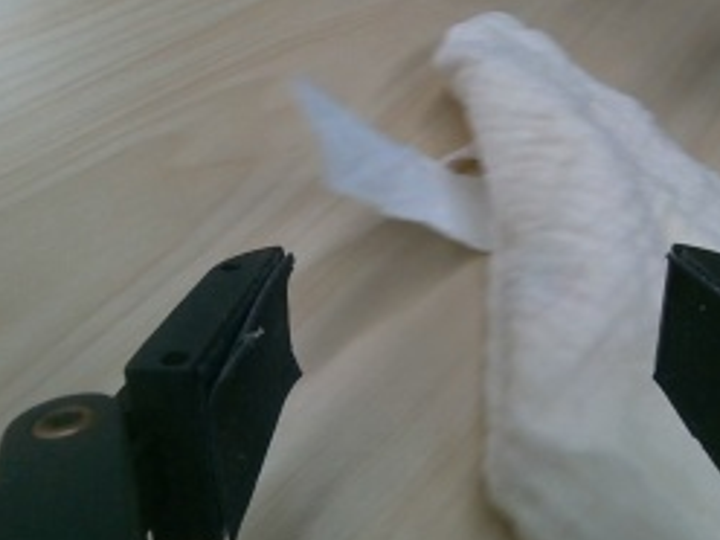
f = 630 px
Prompt: camera distance: the point at (518, 178) less than the point at (451, 120)?
Response: Yes

Prompt: camera distance: the point at (132, 30) less than the point at (335, 349)?
Response: No

Prompt: How far away from the viewer does the point at (344, 312) sit, in metres? Round it.
Response: ~0.17 m

